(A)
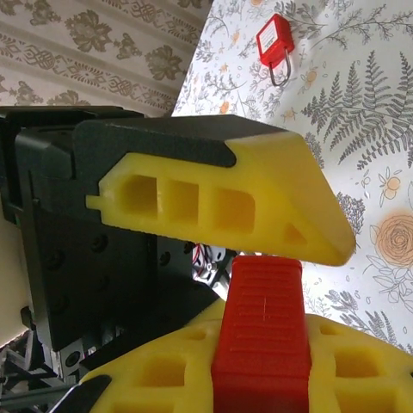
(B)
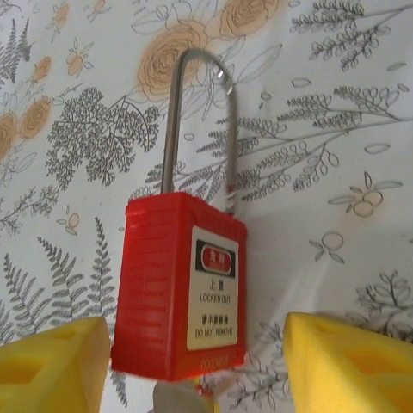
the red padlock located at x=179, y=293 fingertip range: 2 centimeters
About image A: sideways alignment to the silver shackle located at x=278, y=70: right by 3 centimeters
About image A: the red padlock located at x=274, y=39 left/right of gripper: right
